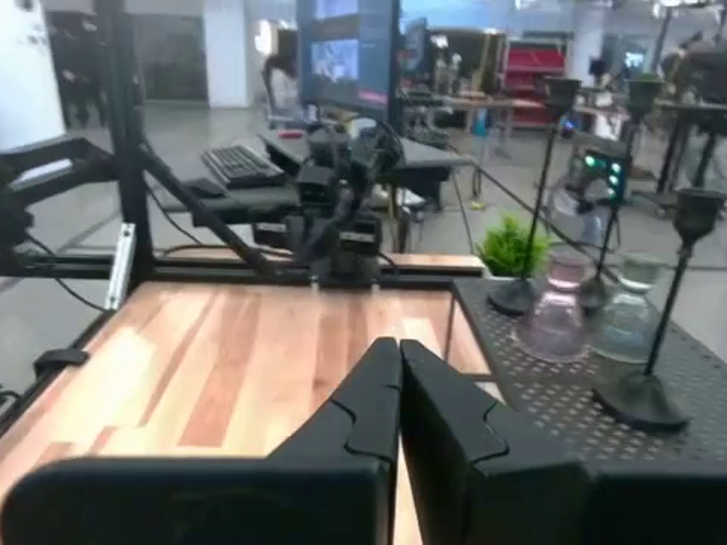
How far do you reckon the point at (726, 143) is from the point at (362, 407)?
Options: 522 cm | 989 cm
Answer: 522 cm
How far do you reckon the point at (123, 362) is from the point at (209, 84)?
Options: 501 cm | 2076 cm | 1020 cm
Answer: 501 cm
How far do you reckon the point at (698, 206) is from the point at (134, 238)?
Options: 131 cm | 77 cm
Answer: 77 cm
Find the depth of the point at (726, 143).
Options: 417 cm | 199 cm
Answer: 417 cm
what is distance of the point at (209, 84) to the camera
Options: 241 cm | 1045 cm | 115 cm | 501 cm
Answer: 501 cm
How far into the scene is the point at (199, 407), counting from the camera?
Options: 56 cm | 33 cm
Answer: 56 cm
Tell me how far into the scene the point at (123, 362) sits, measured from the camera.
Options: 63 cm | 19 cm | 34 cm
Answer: 63 cm
